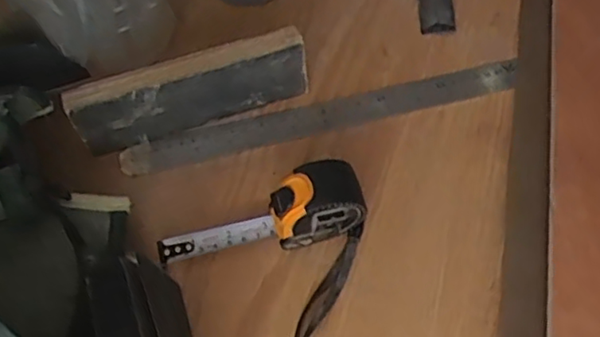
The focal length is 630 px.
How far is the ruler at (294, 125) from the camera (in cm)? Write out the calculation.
Edges: (120, 163), (515, 70)
Physical size ≈ 31.7 cm
Size in the image = √((515 − 120)² + (163 − 70)²) = 406 px
Distance from the camera = focal length × physical size / size in the image = 630 × 31.7 / 406 = 49.2 cm
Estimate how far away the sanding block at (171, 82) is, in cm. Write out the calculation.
Edges: (71, 124), (304, 57)
Physical size ≈ 18.1 cm
Size in the image = √((304 − 71)² + (124 − 57)²) = 242 px
Distance from the camera = focal length × physical size / size in the image = 630 × 18.1 / 242 = 47.1 cm
